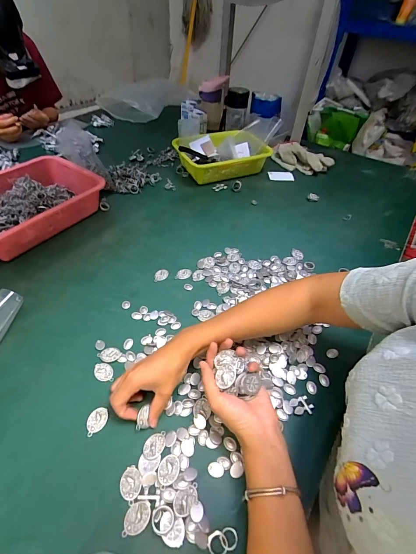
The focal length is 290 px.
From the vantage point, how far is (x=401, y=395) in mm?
250

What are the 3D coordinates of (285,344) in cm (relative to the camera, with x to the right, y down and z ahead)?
(13.0, 11.3, 48.4)

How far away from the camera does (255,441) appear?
1.077ft

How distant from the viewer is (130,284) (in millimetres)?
560

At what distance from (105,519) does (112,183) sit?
72.3cm

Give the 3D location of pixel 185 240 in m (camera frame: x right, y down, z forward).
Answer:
(-0.053, -0.084, 0.665)

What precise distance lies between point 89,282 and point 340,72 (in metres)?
1.958

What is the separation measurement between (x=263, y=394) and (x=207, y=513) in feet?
0.477

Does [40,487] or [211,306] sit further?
[211,306]

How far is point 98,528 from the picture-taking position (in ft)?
1.044

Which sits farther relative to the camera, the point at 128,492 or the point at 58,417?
the point at 58,417

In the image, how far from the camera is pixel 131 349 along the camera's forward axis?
1.538 feet

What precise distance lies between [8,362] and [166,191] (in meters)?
0.546

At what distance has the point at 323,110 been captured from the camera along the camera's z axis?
5.658ft

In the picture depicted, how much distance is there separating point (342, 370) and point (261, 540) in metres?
0.270

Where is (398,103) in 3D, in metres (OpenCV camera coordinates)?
(1.139, -1.034, 1.726)

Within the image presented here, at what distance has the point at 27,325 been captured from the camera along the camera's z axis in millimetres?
487

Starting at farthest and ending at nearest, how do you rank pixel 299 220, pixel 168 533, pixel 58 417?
pixel 299 220, pixel 58 417, pixel 168 533

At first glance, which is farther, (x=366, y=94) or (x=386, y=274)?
(x=366, y=94)

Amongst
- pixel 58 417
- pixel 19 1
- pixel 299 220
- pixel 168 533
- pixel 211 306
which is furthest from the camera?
pixel 19 1

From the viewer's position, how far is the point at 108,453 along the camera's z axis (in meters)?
0.368

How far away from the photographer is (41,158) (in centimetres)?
74.4

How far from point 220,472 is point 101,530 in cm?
14.3
